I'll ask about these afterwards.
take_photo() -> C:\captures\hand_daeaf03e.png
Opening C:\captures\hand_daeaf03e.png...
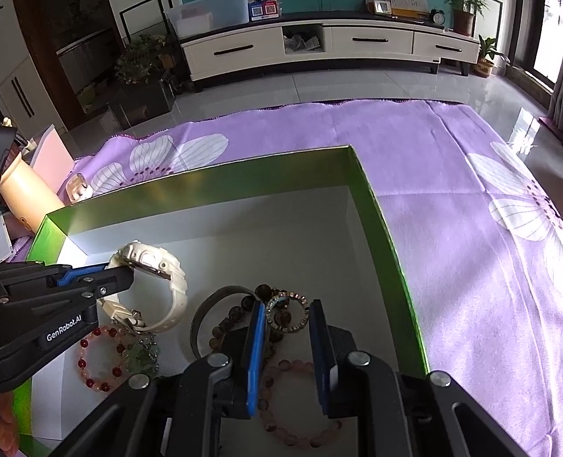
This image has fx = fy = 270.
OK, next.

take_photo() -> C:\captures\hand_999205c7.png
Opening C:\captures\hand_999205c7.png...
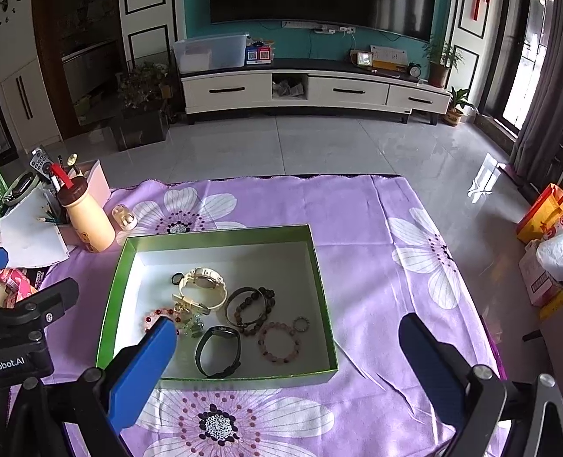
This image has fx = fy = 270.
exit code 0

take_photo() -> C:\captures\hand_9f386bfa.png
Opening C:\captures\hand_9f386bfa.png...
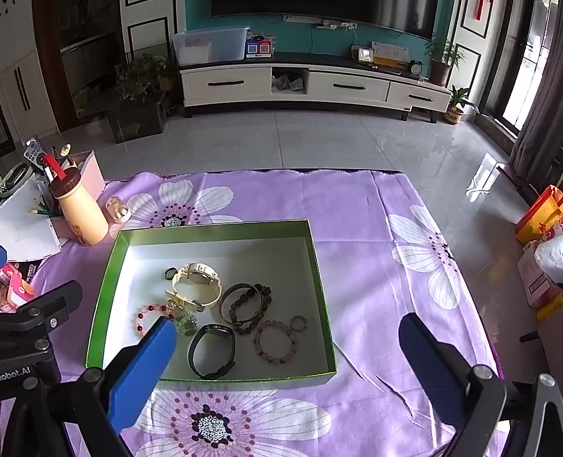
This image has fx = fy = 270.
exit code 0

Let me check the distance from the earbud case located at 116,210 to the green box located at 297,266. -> About 0.359 m.
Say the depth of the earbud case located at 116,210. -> About 0.447 m.
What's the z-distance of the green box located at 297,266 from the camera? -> About 0.392 m.
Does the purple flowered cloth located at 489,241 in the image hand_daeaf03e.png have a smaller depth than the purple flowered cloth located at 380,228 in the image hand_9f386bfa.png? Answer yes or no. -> Yes.
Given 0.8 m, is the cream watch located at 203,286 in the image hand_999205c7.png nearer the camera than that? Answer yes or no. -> Yes.
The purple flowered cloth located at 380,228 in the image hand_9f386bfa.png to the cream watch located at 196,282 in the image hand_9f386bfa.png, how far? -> About 0.322 m.
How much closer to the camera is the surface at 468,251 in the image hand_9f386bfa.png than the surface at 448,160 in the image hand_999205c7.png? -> 0.549 m.
